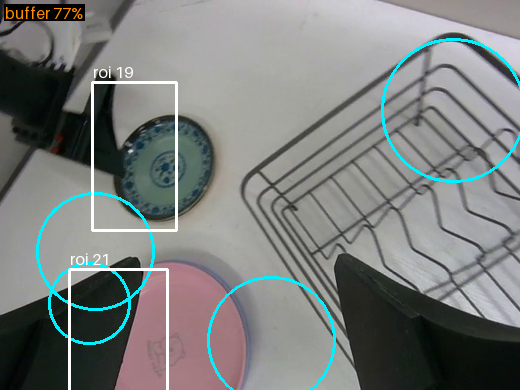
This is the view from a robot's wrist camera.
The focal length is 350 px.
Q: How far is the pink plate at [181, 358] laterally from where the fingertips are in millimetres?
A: Left 73 millimetres
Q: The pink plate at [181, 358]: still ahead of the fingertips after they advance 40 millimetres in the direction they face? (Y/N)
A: Y
